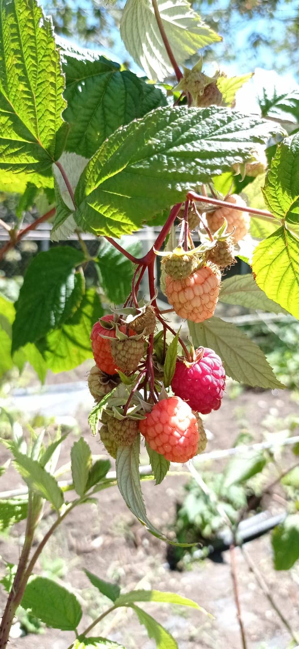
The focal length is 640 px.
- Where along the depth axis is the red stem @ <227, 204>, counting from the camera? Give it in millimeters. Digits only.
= 224
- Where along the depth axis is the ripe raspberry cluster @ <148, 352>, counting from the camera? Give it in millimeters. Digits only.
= 227
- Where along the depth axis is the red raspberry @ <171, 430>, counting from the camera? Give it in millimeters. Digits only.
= 211
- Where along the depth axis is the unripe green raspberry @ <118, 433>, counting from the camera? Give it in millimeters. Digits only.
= 216
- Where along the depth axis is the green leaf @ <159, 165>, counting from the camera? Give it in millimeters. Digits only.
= 190
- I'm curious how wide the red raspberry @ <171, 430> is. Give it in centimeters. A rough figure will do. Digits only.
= 2
